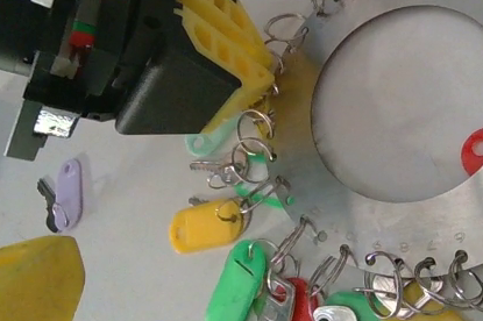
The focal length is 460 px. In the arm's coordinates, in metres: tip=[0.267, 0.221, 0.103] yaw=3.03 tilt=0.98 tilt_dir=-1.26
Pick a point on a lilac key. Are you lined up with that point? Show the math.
Lilac key: pixel (68, 195)
Going straight down, the gripper lands at: (434, 271)
Offset right in the picture ≈ -0.236 m
Offset up in the picture ≈ 0.048 m
Picture right, in the arm's axes = (cos(yaw), sin(yaw)) = (cos(3.03), sin(3.03)) = (-0.994, 0.111)
Picture up, in the arm's axes = (-sin(yaw), cos(yaw)) = (-0.111, -0.994)
Move = offset right × picture right + offset up × picture up = -0.236 × (-0.994, 0.111) + 0.048 × (-0.111, -0.994) = (0.229, -0.074) m
New position = tip + move = (0.267, 0.221) + (0.229, -0.074) = (0.496, 0.147) m
Distance to move = √(0.229² + (-0.074)²) = 0.241 m
Lined up (within 0.02 m)? 0.241 ≥ 0.02, so no
